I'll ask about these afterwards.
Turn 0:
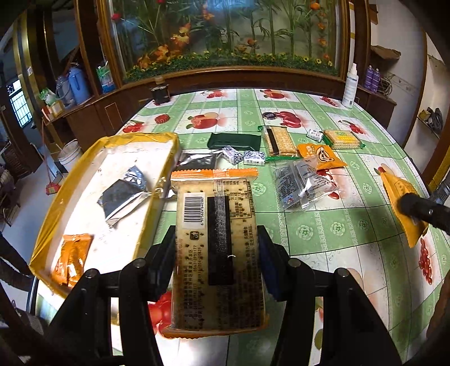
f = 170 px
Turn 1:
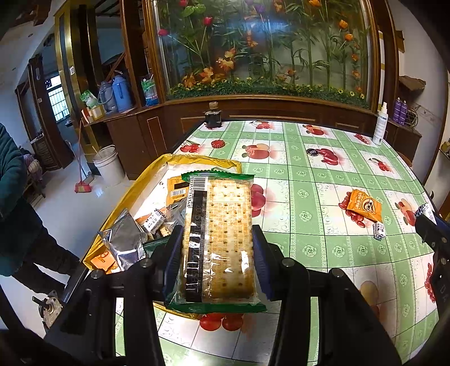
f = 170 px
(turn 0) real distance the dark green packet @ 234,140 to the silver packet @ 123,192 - 208 millimetres
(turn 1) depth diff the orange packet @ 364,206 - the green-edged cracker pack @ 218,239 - 139 millimetres
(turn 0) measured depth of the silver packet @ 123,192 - 219 millimetres
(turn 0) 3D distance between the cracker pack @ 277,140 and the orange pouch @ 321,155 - 82 millimetres
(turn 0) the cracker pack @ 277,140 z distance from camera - 280 millimetres
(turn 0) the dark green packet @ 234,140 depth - 309 millimetres
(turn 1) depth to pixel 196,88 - 1234 millimetres
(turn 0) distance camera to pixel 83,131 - 1174 millimetres
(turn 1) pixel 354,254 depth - 191 millimetres
